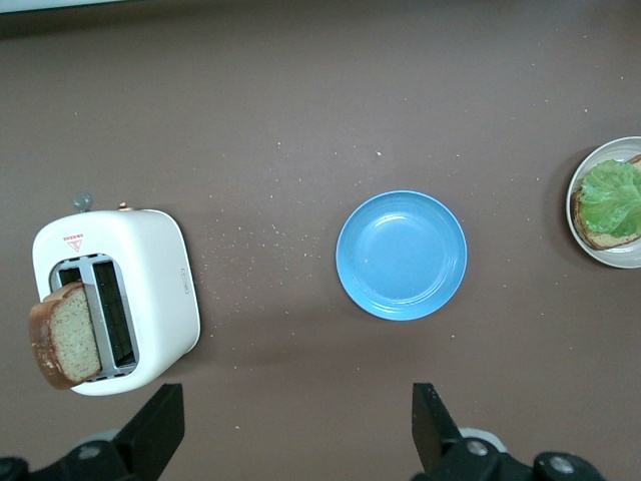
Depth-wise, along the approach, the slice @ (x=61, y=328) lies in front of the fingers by 0.241 meters.
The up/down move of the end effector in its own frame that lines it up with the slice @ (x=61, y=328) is 0.047 meters down.
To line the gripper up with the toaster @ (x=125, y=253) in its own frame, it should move 0.222 meters to the left and 0.027 meters up.
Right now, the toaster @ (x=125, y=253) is 0.367 meters from the gripper tips.
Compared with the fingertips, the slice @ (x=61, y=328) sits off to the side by 0.269 meters to the left.
